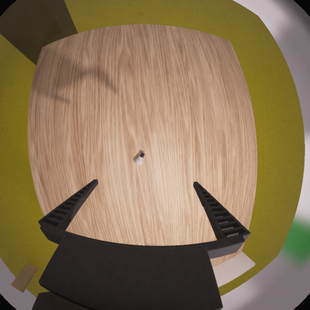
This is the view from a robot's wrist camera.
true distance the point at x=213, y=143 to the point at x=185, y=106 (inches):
6
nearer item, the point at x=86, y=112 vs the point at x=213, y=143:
point at x=86, y=112
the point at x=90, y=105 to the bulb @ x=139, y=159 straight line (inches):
9
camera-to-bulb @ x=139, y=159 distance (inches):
14
